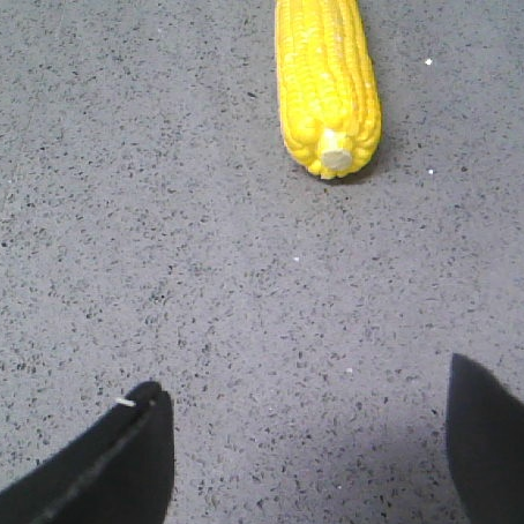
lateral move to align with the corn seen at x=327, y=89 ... Right by 0.7 centimetres
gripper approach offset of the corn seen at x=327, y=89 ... 18.0 centimetres
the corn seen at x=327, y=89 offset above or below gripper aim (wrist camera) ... Up by 5.4 centimetres
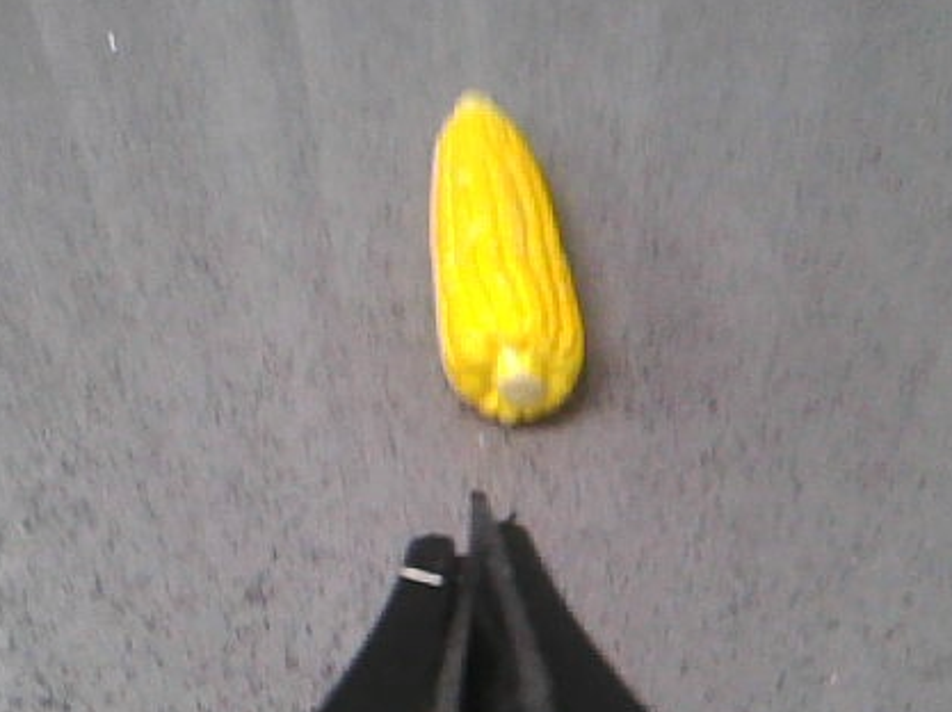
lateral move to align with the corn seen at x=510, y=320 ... Right by 1.4 centimetres
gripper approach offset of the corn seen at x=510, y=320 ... 24.6 centimetres
